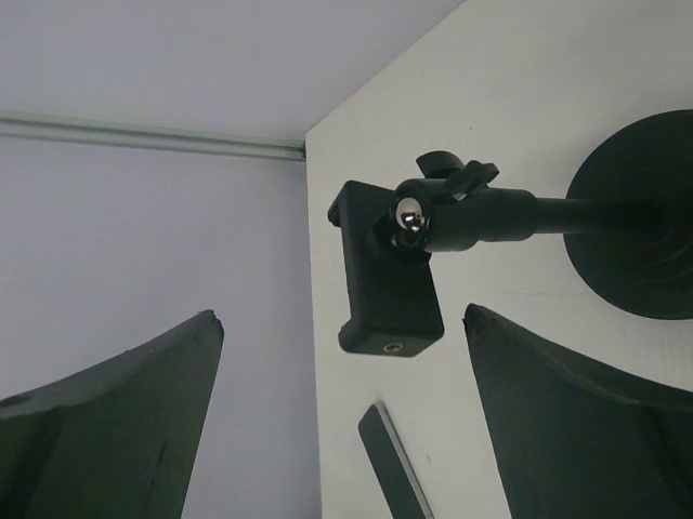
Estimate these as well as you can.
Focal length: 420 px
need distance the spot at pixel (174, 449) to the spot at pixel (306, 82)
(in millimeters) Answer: 485 mm
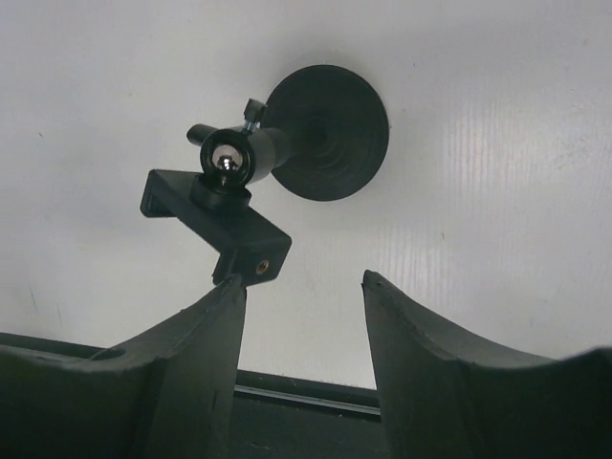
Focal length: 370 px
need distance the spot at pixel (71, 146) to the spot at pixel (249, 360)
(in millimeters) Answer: 307 mm
